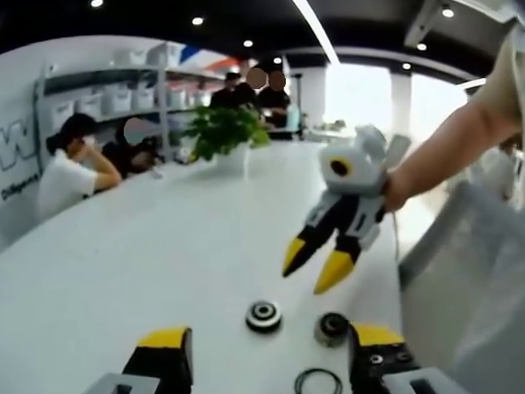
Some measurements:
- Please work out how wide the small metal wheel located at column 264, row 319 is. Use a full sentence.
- The small metal wheel located at column 264, row 319 measures 40 mm across.
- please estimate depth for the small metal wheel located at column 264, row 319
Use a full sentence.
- The camera sees the small metal wheel located at column 264, row 319 at a depth of 233 mm.
